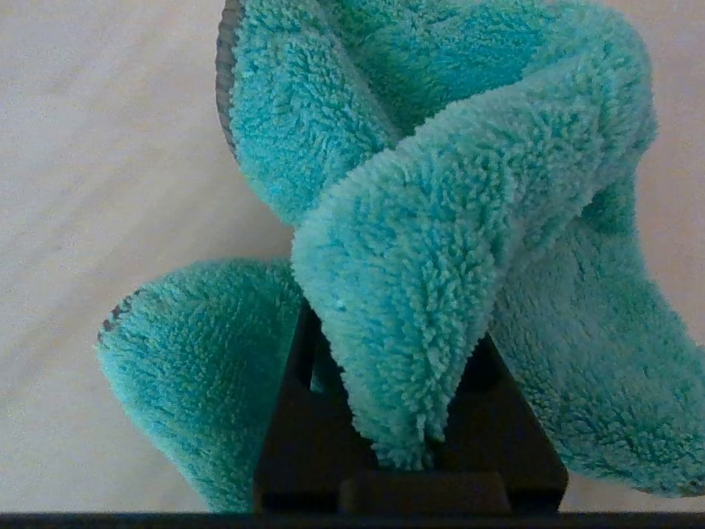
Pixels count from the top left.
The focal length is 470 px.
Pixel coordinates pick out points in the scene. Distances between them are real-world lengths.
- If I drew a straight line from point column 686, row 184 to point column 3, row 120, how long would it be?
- 9.1 in
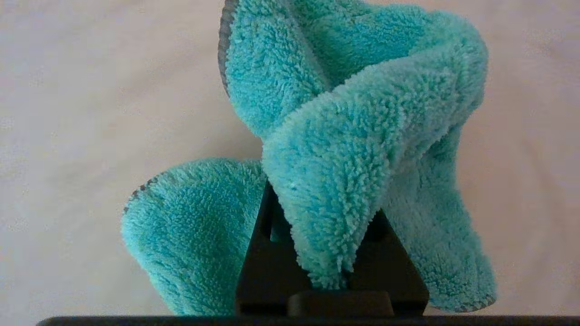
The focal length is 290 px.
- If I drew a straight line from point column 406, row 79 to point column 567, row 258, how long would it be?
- 6.0 in
